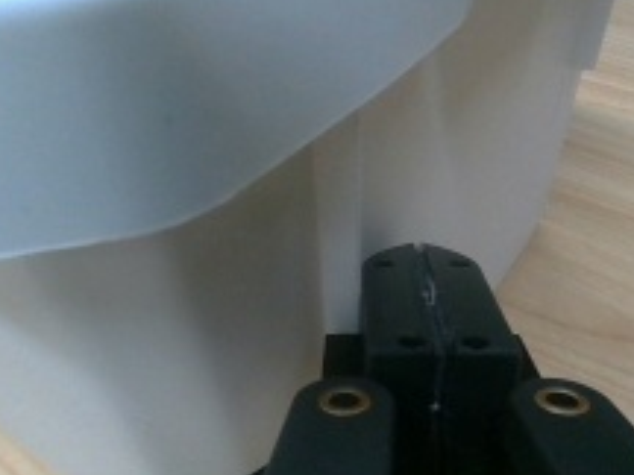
1. Quick one: the spot at pixel <248, 127> or the spot at pixel <438, 315>, which is farther out from the camera?
spot at pixel <438, 315>
2. Quick one: the spot at pixel <535, 288> or the spot at pixel <133, 420>, which is farther out from the camera?
spot at pixel <535, 288>
3. Quick one: the spot at pixel <609, 341> or the spot at pixel <356, 453>, which is farther out from the camera?
spot at pixel <609, 341>
4. How much distance separates the camera from the spot at pixel <309, 344>? Measure in inches. Number only.
3.8
5. Could you work out the distance between the spot at pixel <438, 315> and the spot at pixel <309, 344>? Measure in inches. Number only.
0.9
